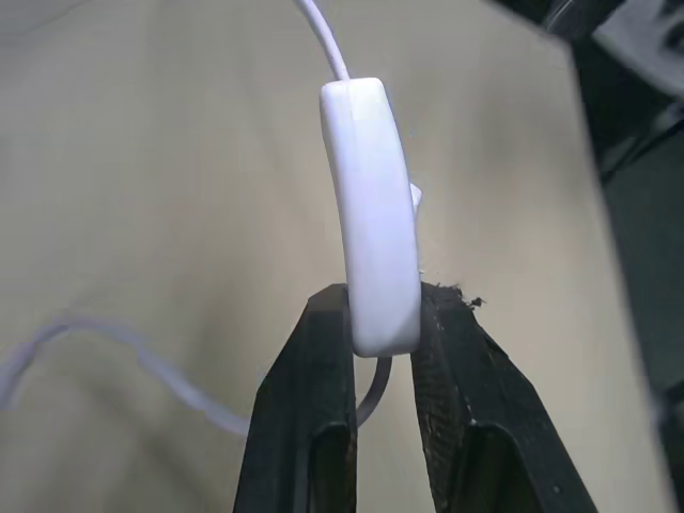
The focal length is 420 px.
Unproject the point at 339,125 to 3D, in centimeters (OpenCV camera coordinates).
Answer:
(-0.1, -2.6, 8.3)

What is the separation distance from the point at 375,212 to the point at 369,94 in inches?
0.96

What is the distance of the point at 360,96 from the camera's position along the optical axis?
8.4cm

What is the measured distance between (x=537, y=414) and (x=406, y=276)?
0.032 meters

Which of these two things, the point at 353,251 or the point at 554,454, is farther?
the point at 353,251

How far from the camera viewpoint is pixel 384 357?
85mm

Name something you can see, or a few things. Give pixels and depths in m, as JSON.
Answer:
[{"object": "switch", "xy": [373, 224], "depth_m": 0.081}]

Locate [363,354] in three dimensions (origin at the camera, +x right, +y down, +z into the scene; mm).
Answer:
(4, 18, 81)

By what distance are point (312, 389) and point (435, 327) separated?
24 mm

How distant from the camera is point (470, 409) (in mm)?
62

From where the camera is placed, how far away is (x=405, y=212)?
0.268 ft

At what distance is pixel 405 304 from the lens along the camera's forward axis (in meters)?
0.080

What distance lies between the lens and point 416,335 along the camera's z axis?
8.1 centimetres

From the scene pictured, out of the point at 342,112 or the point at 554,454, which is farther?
the point at 342,112

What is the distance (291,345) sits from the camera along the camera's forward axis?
0.233 ft

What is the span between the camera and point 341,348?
0.069 meters
